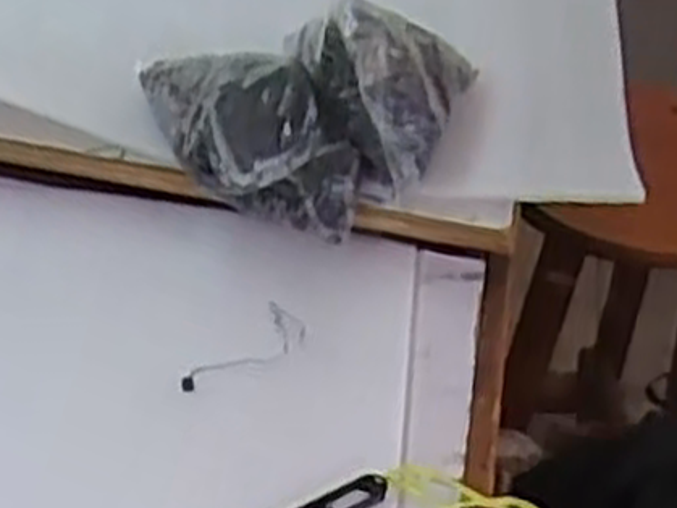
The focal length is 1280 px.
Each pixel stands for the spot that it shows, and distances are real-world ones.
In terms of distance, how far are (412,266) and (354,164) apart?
88 millimetres

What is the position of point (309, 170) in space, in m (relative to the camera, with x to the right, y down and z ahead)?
(-0.019, -0.054, 0.836)

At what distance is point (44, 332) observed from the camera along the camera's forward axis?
788 mm

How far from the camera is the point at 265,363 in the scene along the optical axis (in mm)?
791

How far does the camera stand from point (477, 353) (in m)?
0.854

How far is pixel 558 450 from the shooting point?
977mm

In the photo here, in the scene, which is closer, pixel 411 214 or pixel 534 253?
pixel 411 214

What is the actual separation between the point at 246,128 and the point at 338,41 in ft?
0.285

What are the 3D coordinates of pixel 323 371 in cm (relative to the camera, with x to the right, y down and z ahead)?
(-0.9, 7.3, 79.7)

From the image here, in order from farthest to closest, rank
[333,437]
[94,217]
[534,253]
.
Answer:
1. [534,253]
2. [94,217]
3. [333,437]

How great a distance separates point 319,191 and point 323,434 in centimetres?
16.1

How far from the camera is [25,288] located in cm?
80.2

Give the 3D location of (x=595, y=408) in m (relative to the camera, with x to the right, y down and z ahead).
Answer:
(0.347, 0.209, 1.737)

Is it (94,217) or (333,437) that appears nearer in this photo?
(333,437)

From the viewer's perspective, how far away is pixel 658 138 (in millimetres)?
1230

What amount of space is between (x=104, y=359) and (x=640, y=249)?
1.926 feet

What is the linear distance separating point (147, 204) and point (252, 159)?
107 mm

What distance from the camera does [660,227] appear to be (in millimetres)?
1180

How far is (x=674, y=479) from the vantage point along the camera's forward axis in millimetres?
917

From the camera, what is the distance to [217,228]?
0.855 metres

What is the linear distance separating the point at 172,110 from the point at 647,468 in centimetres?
42.8

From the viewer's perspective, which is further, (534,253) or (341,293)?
(534,253)

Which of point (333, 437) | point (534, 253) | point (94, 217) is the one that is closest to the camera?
point (333, 437)
